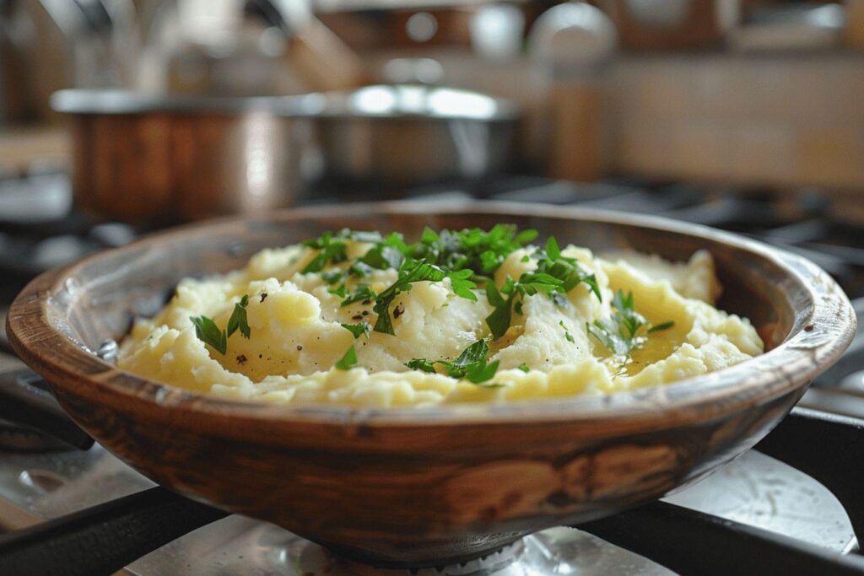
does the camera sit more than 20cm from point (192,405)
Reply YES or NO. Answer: YES
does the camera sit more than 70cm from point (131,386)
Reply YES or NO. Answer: NO
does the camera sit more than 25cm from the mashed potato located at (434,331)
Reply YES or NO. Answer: YES
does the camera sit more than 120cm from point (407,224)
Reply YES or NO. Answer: NO
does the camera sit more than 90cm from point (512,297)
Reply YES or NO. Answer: NO
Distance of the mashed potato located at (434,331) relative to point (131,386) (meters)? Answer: Around 0.108m.
